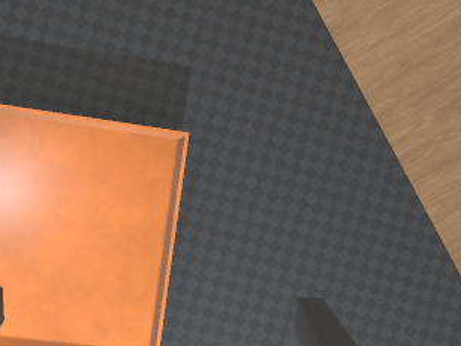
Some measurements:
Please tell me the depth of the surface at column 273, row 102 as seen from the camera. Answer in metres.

0.518 m

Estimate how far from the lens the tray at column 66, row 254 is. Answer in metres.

0.463 m

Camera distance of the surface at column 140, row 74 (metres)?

0.488 m

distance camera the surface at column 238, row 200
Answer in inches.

20.0 in

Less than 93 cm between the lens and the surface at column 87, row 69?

Yes

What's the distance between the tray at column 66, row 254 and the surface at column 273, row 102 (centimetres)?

23.5 cm

